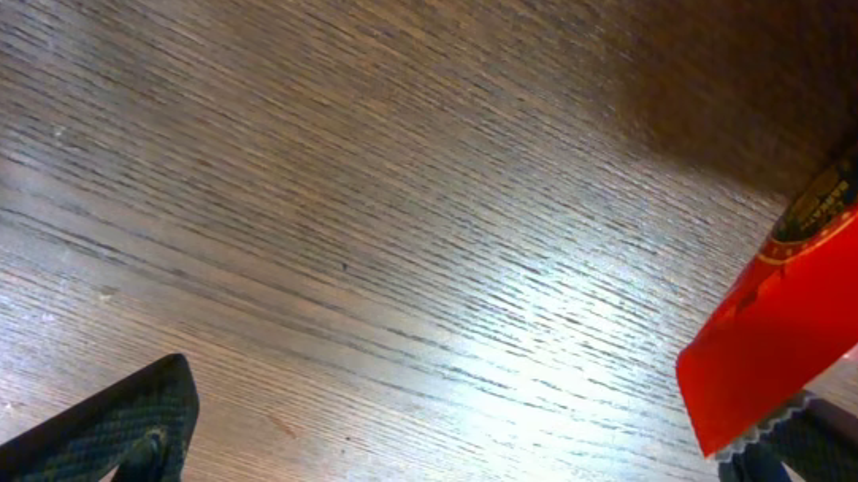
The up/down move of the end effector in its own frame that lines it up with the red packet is 29 mm up.
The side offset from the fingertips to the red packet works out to 56 mm to the right.
